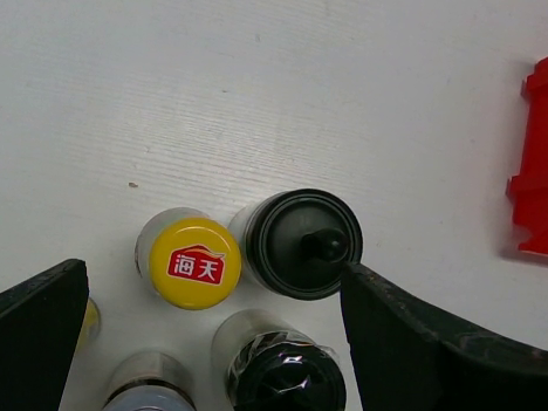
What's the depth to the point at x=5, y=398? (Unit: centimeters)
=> 9.0
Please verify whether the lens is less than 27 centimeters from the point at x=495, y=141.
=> Nope.
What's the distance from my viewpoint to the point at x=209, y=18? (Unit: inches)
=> 14.1
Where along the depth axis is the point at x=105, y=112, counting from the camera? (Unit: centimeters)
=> 33.4
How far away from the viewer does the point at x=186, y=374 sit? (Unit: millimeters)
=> 325
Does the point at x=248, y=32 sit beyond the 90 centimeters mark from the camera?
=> Nope.
